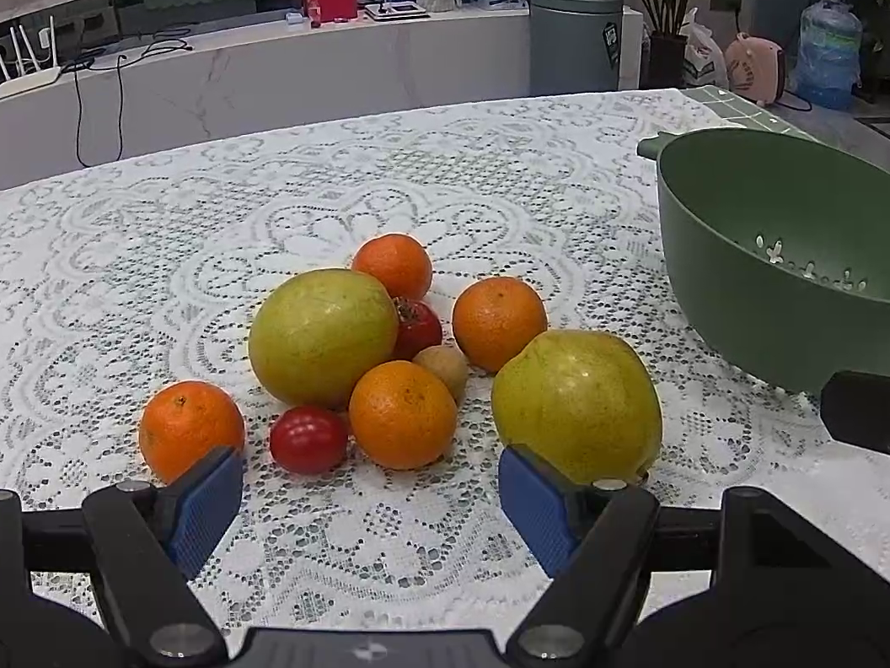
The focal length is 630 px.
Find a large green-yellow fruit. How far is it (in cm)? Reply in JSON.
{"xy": [574, 397], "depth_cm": 21.8}
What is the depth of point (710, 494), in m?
0.23
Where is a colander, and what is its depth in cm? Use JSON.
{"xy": [780, 237], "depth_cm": 36.6}
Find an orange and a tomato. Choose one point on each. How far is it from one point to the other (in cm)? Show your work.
Orange: at (400, 412), depth: about 24.8 cm
Tomato: at (307, 443), depth: about 25.6 cm
Difference across the image: about 4.1 cm
Depth difference = 25.6 - 24.8 = 0.8 cm
Straight-line distance = sqrt(difference across the image^2 + depth difference^2) = sqrt(4.1^2 + 0.8^2) = 4.2 cm
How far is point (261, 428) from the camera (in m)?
0.29
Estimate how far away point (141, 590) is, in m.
0.07
